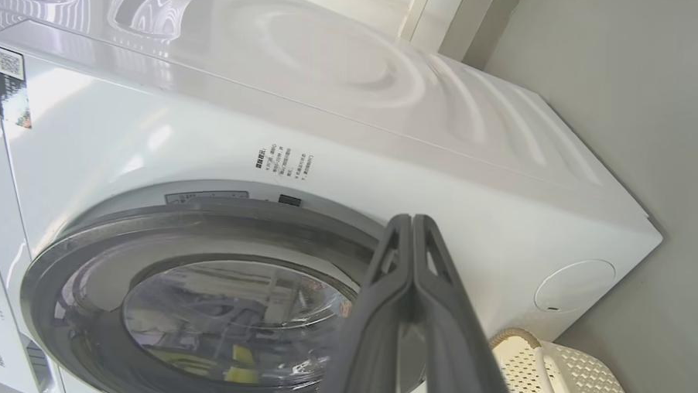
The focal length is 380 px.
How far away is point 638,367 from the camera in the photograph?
426 millimetres

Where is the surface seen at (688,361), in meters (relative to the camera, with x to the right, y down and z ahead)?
(0.366, 0.182, 0.371)

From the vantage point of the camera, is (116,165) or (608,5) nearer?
(116,165)

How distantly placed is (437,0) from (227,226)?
0.944 metres

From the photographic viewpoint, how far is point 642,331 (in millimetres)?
429

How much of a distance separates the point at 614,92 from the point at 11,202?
2.461 feet

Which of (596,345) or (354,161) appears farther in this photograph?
(596,345)

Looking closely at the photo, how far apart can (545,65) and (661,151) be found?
0.345 m

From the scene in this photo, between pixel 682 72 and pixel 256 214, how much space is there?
21.69 inches

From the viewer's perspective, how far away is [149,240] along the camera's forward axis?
349 mm

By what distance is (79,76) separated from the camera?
28.5cm

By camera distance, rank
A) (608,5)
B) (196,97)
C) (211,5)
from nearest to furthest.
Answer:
(196,97), (211,5), (608,5)

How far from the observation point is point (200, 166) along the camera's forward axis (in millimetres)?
340

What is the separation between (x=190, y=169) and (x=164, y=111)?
0.055 metres

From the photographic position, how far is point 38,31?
28.9cm

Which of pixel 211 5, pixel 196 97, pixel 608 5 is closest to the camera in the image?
pixel 196 97

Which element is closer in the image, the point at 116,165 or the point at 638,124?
the point at 116,165

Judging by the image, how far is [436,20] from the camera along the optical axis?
1034 mm

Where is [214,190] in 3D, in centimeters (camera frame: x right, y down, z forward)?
(-11.1, -0.5, 33.8)

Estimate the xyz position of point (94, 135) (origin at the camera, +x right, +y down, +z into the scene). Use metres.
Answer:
(-0.199, -0.048, 0.320)

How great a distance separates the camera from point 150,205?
0.334 metres

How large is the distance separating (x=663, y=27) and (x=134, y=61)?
0.650 m

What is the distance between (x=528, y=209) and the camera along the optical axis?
364mm
